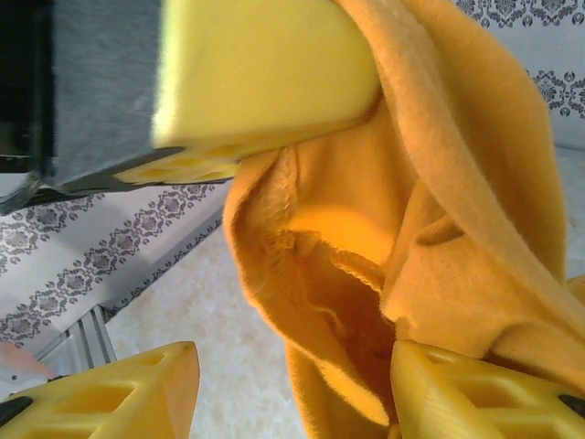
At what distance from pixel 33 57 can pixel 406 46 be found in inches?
3.32

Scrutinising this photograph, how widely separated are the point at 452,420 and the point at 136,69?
8.0 centimetres

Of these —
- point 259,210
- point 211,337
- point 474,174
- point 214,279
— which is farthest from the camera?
point 214,279

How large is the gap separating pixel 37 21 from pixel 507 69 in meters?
0.102

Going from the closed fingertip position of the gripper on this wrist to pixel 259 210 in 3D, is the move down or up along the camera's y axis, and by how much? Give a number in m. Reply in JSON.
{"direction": "up", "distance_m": 0.038}

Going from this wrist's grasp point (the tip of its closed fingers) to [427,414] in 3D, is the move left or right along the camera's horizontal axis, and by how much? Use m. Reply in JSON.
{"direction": "right", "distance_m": 0.026}

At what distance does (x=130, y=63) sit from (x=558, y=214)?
8.6cm

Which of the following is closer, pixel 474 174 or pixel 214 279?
pixel 474 174

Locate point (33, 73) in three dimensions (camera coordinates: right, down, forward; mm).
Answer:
(-62, -36, 85)

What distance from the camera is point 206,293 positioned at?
634mm

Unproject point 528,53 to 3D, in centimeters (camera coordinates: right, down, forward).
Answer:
(34.2, -24.6, 51.6)

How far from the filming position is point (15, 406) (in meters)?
0.061

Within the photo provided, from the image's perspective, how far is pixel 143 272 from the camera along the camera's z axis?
0.775m

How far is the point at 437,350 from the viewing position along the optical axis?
0.083m

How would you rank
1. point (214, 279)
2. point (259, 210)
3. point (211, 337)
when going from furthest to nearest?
point (214, 279)
point (211, 337)
point (259, 210)

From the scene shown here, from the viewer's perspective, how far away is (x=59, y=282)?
68.0 cm

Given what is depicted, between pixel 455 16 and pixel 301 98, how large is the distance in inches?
1.36

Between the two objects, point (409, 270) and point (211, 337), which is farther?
point (211, 337)

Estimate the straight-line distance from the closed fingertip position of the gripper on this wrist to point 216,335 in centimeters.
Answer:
50.0

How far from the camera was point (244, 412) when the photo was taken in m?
0.456

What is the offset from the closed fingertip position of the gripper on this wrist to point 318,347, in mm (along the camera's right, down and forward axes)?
(6, -1, 5)

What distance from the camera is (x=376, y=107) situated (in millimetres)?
68

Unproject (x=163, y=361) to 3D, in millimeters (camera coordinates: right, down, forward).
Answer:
(-28, 30, 78)

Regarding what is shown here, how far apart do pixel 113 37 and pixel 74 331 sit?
0.796 m

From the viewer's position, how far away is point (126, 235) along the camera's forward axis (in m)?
0.723

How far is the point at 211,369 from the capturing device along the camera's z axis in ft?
1.701
